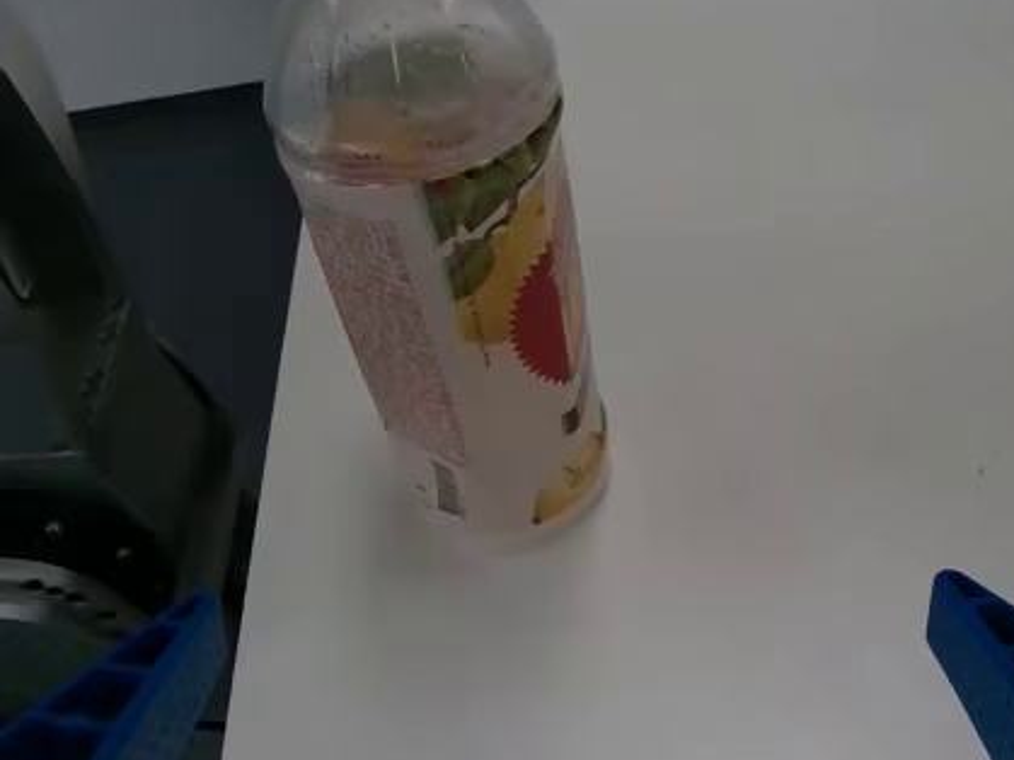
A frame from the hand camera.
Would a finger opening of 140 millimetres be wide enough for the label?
yep
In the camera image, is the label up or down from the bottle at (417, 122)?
down
